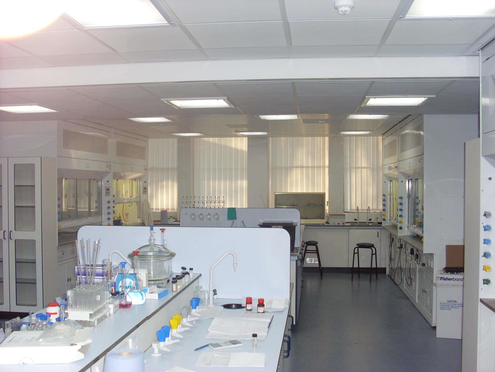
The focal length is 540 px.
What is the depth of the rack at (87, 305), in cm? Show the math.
Endpoints: (65, 311), (108, 311)
Actual size ≈ 19.0 cm
Apparent size = 108 - 65 = 43 px
Depth = focal length × actual size / apparent size = 540 × 19.0 / 43 = 238.6 cm
